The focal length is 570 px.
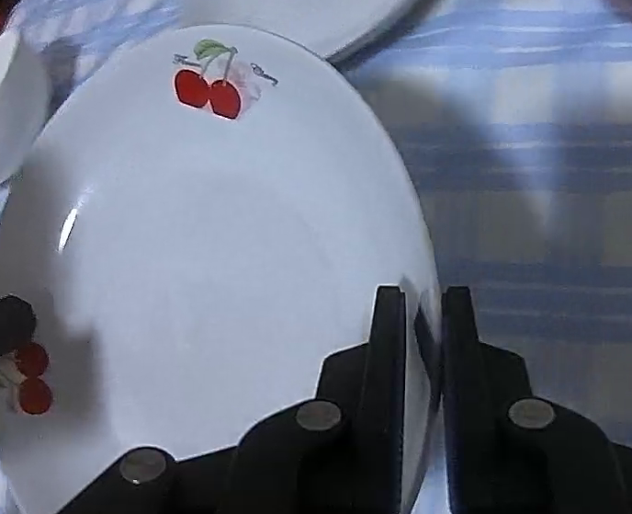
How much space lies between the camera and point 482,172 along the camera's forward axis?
219mm

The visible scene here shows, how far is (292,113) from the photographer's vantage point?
0.15 meters

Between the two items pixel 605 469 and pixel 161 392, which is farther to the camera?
pixel 161 392

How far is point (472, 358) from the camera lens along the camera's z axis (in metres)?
0.09

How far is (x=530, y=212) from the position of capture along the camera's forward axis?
0.20m

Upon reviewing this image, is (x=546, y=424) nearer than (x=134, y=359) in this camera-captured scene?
Yes

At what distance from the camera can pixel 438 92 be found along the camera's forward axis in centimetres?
23.7

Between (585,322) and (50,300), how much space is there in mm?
201

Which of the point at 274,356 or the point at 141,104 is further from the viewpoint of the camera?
the point at 141,104

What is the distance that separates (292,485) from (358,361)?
32 mm

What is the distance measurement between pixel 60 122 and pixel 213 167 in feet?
0.23

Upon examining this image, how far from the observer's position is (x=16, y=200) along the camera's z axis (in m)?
0.20

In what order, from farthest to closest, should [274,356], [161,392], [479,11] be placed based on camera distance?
[479,11], [161,392], [274,356]

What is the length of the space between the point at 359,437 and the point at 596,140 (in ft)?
0.55

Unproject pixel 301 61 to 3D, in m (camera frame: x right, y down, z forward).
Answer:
(-0.005, -0.051, 0.142)

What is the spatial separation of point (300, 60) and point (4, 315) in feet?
0.47

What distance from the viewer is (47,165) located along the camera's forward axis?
7.97 inches

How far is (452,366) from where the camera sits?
9.1cm

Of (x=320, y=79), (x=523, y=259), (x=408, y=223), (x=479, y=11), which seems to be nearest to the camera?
(x=408, y=223)

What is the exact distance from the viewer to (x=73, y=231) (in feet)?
0.68

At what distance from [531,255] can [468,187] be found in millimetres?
39

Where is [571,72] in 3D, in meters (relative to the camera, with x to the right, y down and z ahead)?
(0.105, -0.075, 0.207)

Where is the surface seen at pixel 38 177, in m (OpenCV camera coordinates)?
(-0.111, -0.026, 0.203)
